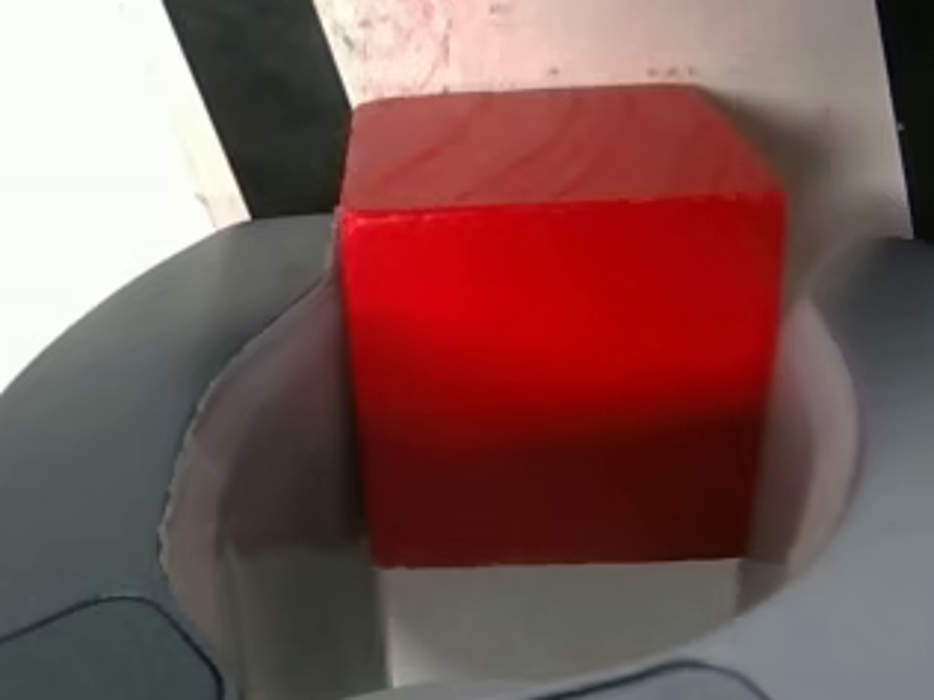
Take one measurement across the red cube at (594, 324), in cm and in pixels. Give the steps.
Real size: about 3.9 cm
Opposite edges: (350, 333), (778, 319)
Size in the image = sqrt((778 - 350)^2 + (333 - 319)^2) = 428 px
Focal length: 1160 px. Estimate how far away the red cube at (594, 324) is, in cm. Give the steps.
Depth = focal length * real size / size in the image = 1160 * 3.9 / 428 = 10.6 cm
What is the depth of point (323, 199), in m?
0.151
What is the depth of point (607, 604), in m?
0.170
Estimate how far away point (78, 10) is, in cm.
14.4
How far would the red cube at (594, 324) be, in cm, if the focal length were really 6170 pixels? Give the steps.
Depth = focal length * real size / size in the image = 6170 * 3.9 / 428 = 56.2 cm
